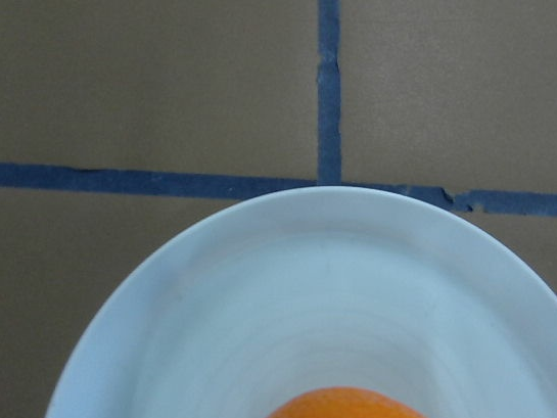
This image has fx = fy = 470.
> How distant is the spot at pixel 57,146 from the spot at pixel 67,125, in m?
It comes to 0.010 m.
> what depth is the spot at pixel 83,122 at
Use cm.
Somewhere near 19.2 cm.
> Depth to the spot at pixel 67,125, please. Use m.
0.191 m.
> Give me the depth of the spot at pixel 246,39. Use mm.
I'd say 204 mm.
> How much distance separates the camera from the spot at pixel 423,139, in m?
Around 0.196 m.
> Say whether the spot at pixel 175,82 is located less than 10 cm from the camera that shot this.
no
